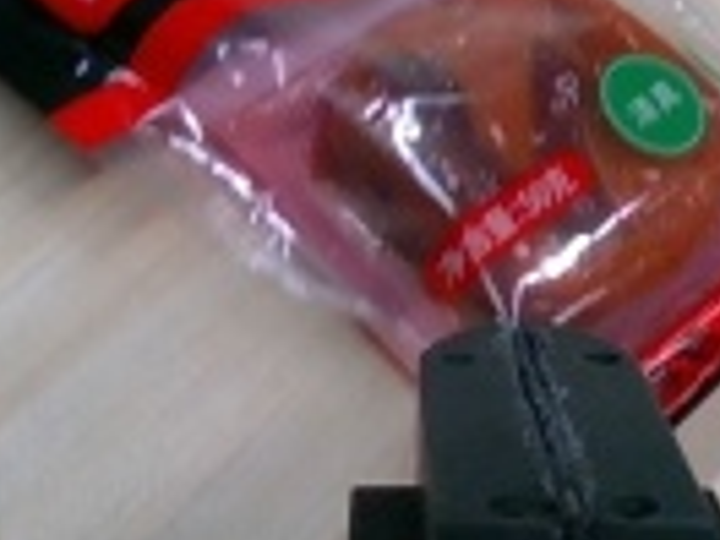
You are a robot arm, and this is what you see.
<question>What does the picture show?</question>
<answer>A dark gripper is at the edge of a shiny, partly clear plastic packet with red and black parts, lying on a pale surface.</answer>
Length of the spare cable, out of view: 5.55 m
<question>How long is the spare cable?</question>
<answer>The spare cable is 5.55 m long.</answer>
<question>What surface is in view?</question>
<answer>A pale, wood-like surface</answer>
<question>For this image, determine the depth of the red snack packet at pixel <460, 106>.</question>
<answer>Approximately 17.2 centimetres</answer>
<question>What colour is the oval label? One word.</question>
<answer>Green</answer>
